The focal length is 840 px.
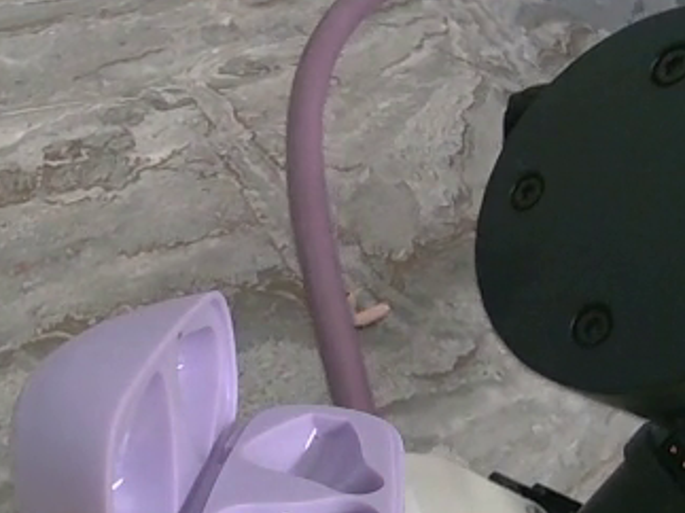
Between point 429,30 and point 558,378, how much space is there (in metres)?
0.51

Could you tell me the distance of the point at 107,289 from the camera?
36.4cm

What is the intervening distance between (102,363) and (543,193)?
0.08 meters

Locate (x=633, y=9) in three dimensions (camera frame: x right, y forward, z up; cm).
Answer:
(23.1, 70.2, 19.7)

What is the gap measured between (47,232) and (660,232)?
1.046ft

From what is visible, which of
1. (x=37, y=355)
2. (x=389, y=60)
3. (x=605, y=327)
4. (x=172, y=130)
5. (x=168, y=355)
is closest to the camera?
(x=168, y=355)

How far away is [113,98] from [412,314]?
0.676 feet

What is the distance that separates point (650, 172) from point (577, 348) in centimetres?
2.6

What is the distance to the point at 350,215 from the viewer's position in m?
0.44

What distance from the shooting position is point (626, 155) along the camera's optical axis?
0.402 feet

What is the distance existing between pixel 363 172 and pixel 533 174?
1.093 feet

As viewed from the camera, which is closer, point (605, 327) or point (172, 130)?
point (605, 327)

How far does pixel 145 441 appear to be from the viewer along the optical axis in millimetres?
76

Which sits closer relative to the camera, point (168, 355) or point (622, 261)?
point (168, 355)

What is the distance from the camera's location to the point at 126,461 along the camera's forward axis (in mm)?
74

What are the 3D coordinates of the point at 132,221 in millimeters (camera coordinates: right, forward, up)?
(-101, 396, 17)

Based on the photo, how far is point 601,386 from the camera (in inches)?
4.46

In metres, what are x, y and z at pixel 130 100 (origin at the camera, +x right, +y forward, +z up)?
(-0.118, 0.461, 0.087)

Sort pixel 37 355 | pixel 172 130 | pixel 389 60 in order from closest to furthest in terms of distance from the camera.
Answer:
pixel 37 355, pixel 172 130, pixel 389 60

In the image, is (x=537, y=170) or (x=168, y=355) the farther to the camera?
(x=537, y=170)

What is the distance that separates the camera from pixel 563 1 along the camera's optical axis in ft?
2.40

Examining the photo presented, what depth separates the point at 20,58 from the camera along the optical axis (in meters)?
0.46

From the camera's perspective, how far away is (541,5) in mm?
660
